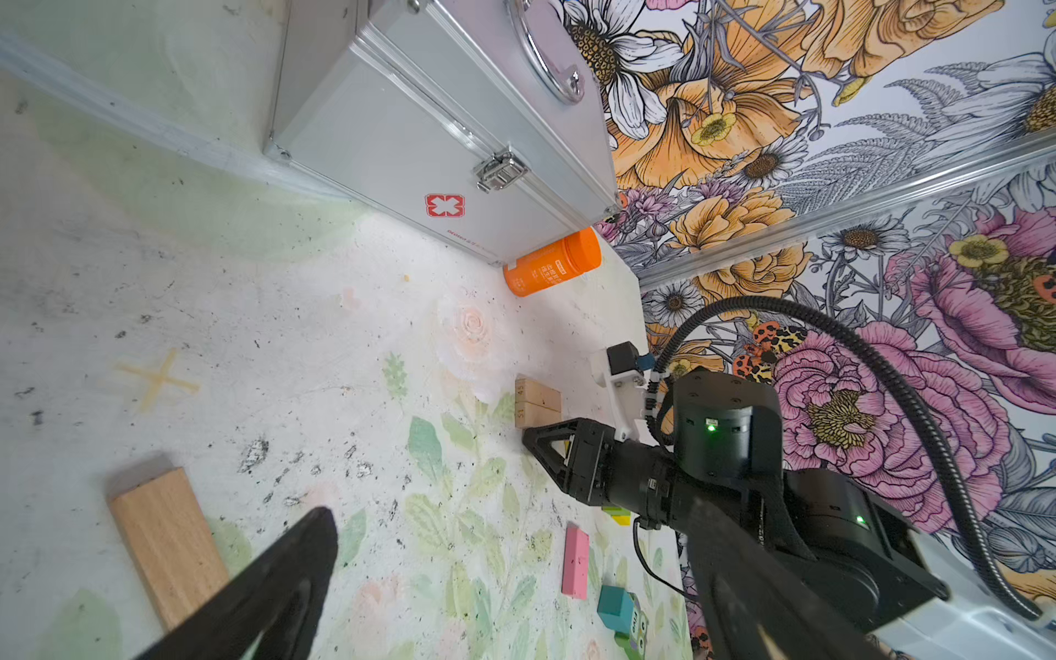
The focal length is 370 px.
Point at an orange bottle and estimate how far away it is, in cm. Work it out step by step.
Position in the image: (570, 255)
Opposite edges: (508, 284), (598, 244)
Apparent size = √((598 - 508)² + (284 - 244)²) = 98 px
Physical size ≈ 11.5 cm
Depth = focal length × physical size / apparent size = 370 × 11.5 / 98 = 43.4 cm
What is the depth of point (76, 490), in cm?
16.1
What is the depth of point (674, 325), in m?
0.917
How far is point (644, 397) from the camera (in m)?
0.309
